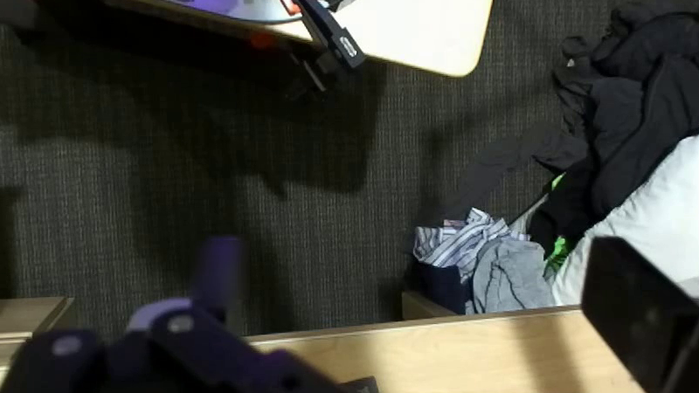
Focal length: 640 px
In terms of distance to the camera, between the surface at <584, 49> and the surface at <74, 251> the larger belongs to the surface at <584, 49>.
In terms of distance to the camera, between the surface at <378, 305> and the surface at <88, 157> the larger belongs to the surface at <378, 305>.
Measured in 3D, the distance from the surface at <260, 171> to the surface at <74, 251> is 43 centimeters.
